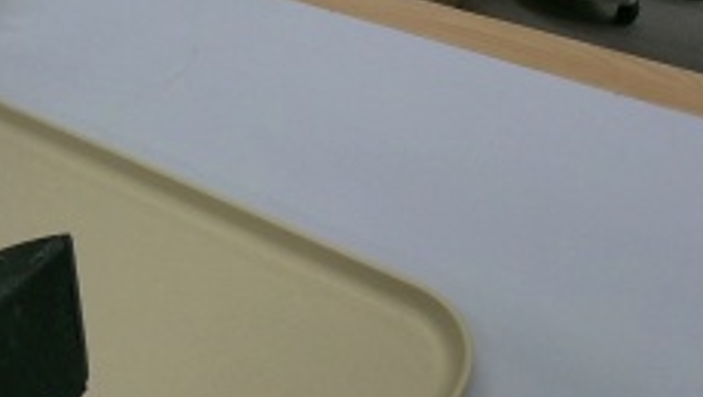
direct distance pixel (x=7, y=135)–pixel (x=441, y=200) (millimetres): 227
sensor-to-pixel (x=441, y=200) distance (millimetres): 324
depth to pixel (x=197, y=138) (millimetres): 353
